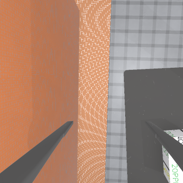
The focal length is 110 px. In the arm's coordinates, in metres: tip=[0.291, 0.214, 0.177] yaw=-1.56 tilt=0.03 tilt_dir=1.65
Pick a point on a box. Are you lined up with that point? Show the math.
Box: at (169, 162)
Spot straight below the gripper: (109, 101)
Offset right in the image ≈ 0.141 m
Offset up in the image ≈ -0.135 m
Image right, in the arm's axes = (cos(yaw), sin(yaw)) = (cos(-1.56), sin(-1.56)) = (0.011, -1.000)
Image up, in the arm's axes = (-sin(yaw), cos(yaw)) = (1.000, 0.011)
Move = offset right * image right + offset up * image up = 0.141 * (0.011, -1.000) + (-0.135) * (1.000, 0.011) = (-0.133, -0.142) m
New position = tip + move = (0.291, 0.214) + (-0.133, -0.142) = (0.158, 0.072) m
Distance to move = sqrt((-0.133)^2 + (-0.142)^2) = 0.195 m
Lined up (within 0.02 m)? 0.195 >= 0.02, so no
